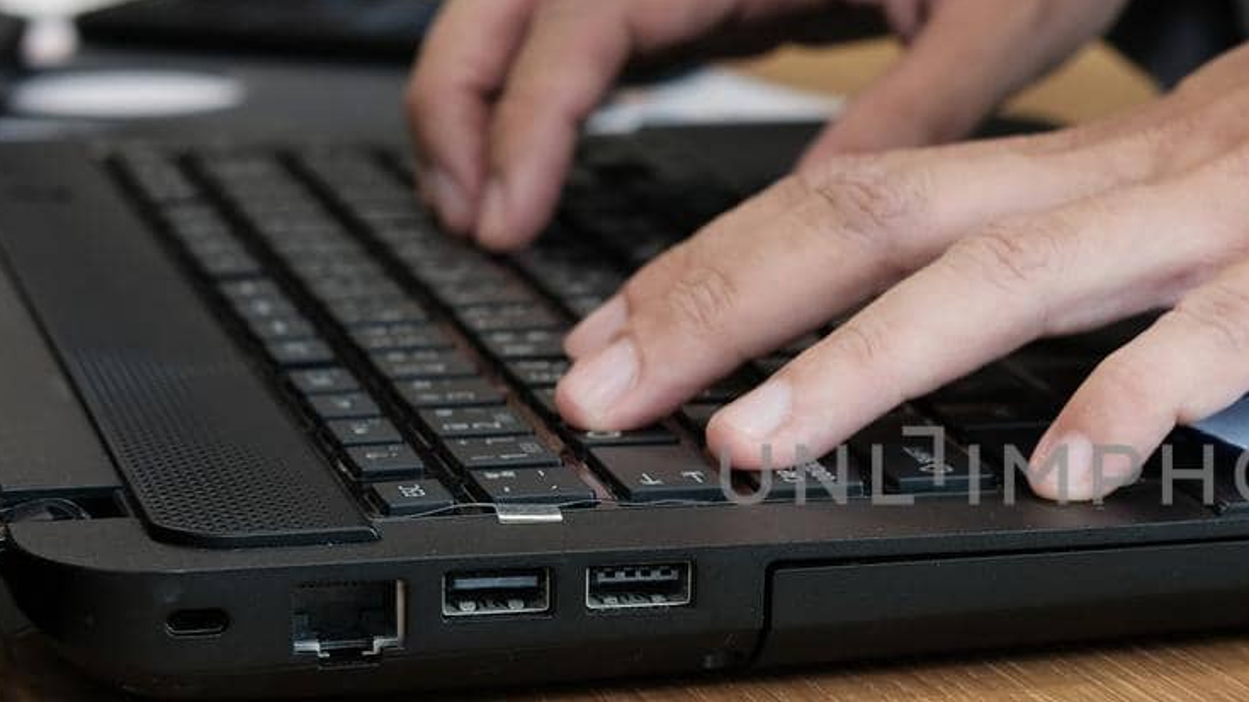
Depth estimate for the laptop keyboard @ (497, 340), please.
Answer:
61.5 centimeters
